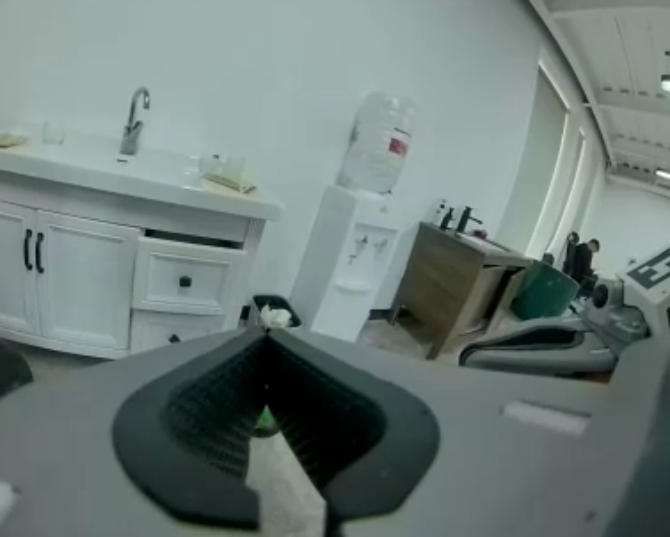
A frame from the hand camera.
Q1. ok so the spot at (509, 139) and the cabinet door seen at (89, 283), which one is further away from the camera in this shot
A1. The spot at (509, 139).

Q2. What's nearer the camera in this picture, the spot at (196, 123) or the spot at (429, 130)?
A2. The spot at (196, 123).

Q3. What's the camera's distance to the spot at (36, 136)? Use centimetres.
A3. Around 50.6 centimetres.

Q4. what depth is the spot at (370, 226) at
Use centimetres.
A4. Around 116.5 centimetres.

Q5. How far is the spot at (144, 120) from me, looking through this camera? Use centimetres.
A5. Around 73.6 centimetres.

Q6. Find the distance between the spot at (70, 109) and the camera. Use centimetres.
A6. Around 55.9 centimetres.

Q7. Any idea how far the cabinet door seen at (89, 283) is from the spot at (36, 136)? Use centimetres.
A7. Around 65.9 centimetres.

